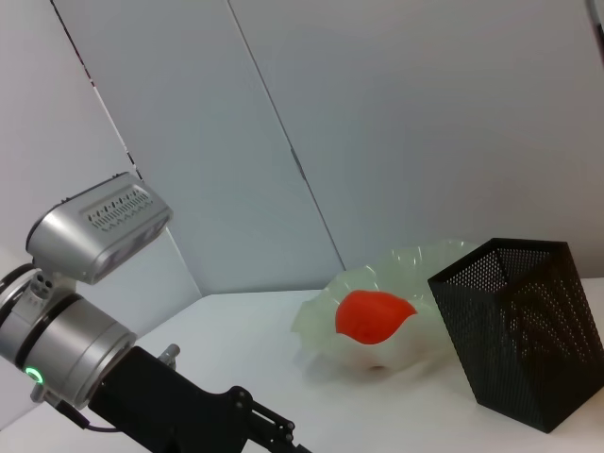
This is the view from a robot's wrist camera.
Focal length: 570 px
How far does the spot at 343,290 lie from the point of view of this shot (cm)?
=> About 67.7 cm.
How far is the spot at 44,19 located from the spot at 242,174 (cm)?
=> About 45.6 cm.
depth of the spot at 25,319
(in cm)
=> About 34.7 cm.
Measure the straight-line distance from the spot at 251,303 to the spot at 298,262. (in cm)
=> About 11.4 cm.
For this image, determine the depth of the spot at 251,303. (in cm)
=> About 93.7 cm.
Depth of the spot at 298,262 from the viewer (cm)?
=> About 89.2 cm.
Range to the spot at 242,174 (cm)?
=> About 88.0 cm.
